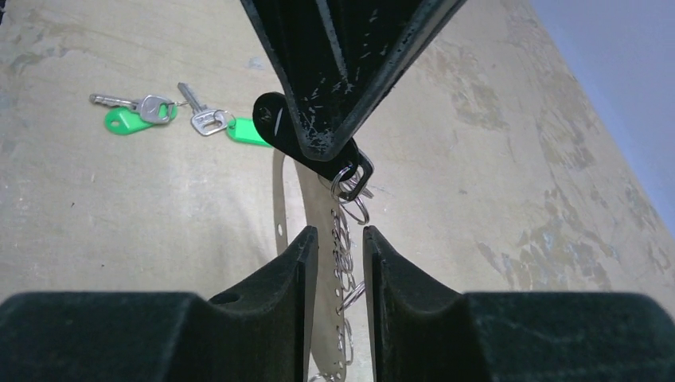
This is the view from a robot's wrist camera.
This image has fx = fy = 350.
Where along the depth axis is the point at (280,181), counting from the camera (centimetres)? A rough figure will do.
Answer:
approximately 26 centimetres
distance the point at (298,273) and the point at (392,58)
Give it in centimetres. A rough figure will do.
Answer:
approximately 6 centimetres
In this picture, how far from the camera is the point at (407,304) (centimetres)? A rough figure will do.
Answer:
approximately 7 centimetres
How far into the scene is the point at (126,243), counting from the camera (centimetres)? A rough figure will do.
Answer:
approximately 21 centimetres
Please tell me whether the point at (239,250) or the point at (298,273) is farther from the camera.
Answer:
the point at (239,250)
Need the camera-distance difference: the point at (247,61) minus the point at (392,58). Give it in centimetres. A rough figure will do.
Answer:
approximately 23 centimetres
Distance between the point at (126,243) and the point at (247,61) please
Give it in centimetres. A rough figure will do.
Answer:
approximately 19 centimetres
